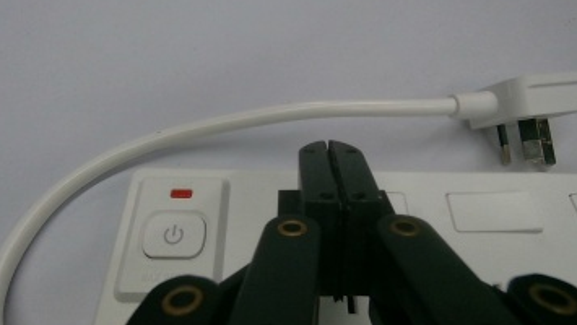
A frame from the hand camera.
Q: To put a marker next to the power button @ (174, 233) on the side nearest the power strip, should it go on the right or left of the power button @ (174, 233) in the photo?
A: Right
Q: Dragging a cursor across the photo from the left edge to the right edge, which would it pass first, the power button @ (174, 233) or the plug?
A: The power button
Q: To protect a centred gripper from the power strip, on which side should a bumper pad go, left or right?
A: Right
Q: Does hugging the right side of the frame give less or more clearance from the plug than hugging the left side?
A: Less
